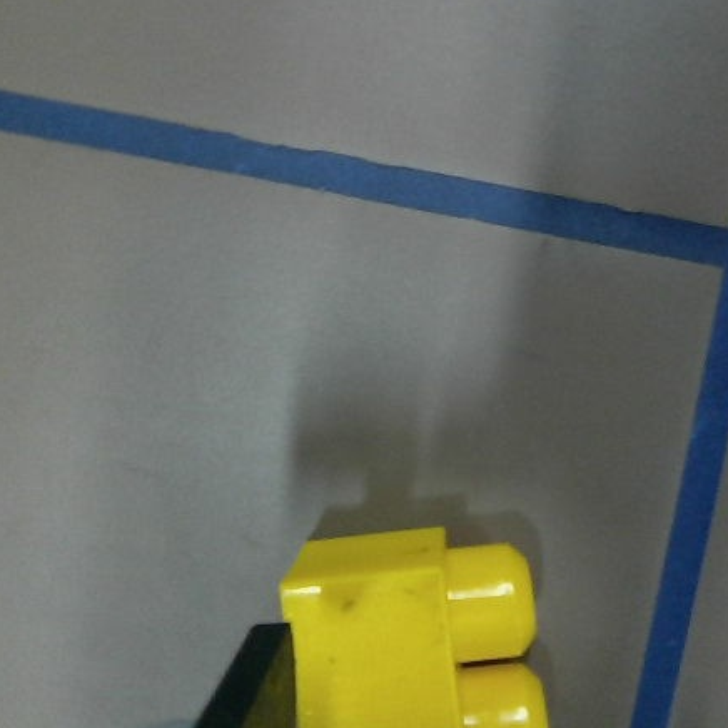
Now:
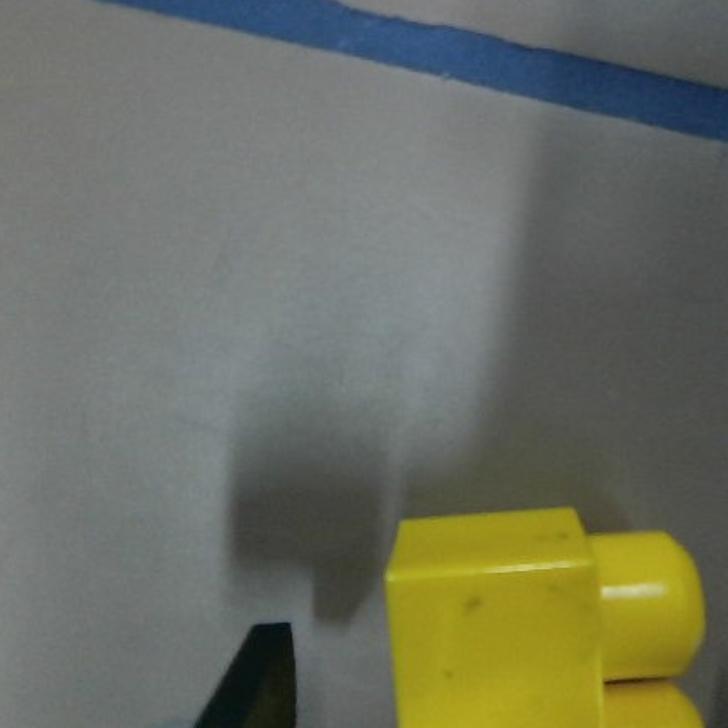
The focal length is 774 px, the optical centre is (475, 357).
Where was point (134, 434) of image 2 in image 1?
[83, 483]
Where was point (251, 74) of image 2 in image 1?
[169, 193]
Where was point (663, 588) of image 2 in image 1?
[504, 587]
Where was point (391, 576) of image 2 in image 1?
[284, 586]
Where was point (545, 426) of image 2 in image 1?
[416, 463]
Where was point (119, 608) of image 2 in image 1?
[74, 627]
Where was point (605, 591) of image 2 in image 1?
[456, 592]
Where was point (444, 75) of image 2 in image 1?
[322, 189]
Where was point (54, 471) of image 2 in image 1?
[18, 516]
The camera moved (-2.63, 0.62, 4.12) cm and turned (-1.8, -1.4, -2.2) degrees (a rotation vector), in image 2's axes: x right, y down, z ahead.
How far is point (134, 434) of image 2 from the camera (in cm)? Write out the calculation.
Match in image 1: (83, 483)
Lens distortion: small
Corrected for the turn = (83, 483) rotated by (1.8, 1.4, 2.2) degrees = (104, 442)
Shift in x = 104 - 134 = -30 px
Pixels from centre = 104 - 475 = -371 px
Depth = (focal length × move right - pixels from centre × move ahead) / shift = (774 × (-2.63) - (-371) × 4.12) / (-30) = (-2035.62 - (-1528.52)) / (-30) = -507.1 / (-30) = 16.9 cm
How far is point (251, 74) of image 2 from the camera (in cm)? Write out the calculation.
Match in image 1: (169, 193)
Lens distortion: small
Corrected for the turn = (169, 193) rotated by (1.8, 1.4, 2.2) degrees = (195, 158)
Shift in y = 158 - 74 = 84 px
Pixels from centre = 158 - 357 = -199 px
Depth = (focal length × move down - pixels from centre × move ahead) / shift = (774 × 0.62 - (-199) × 4.12) / 84 = (479.88 - (-819.88)) / 84 = 1299.76 / 84 = 15.5 cm
